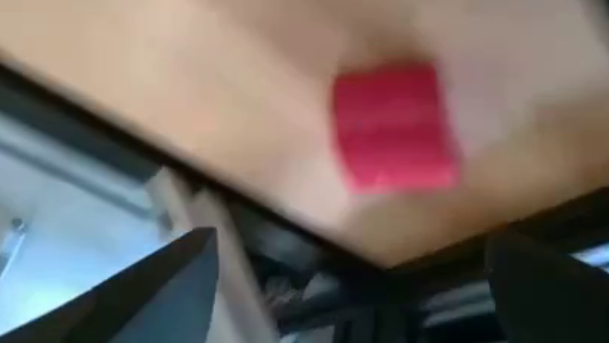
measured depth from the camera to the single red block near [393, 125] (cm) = 13
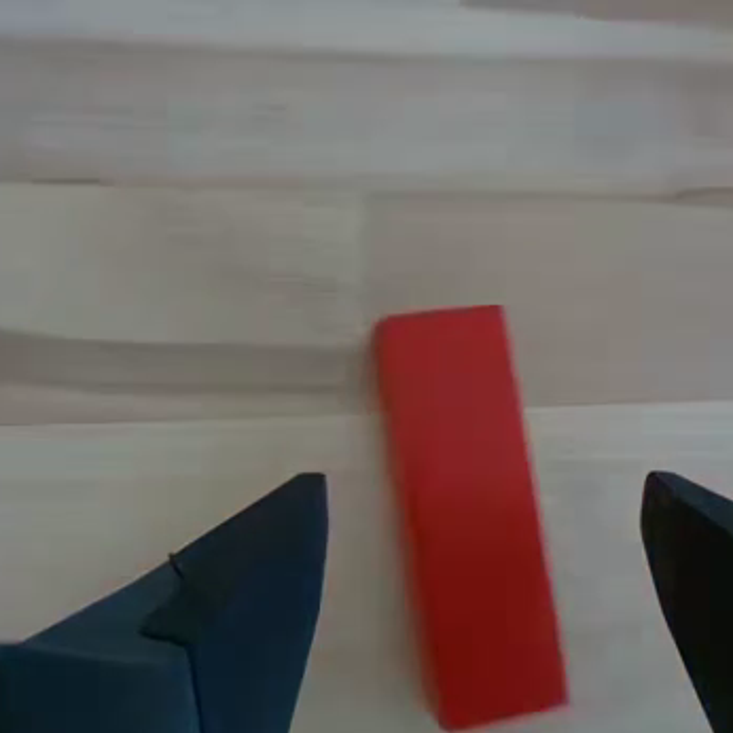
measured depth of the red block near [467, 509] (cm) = 13
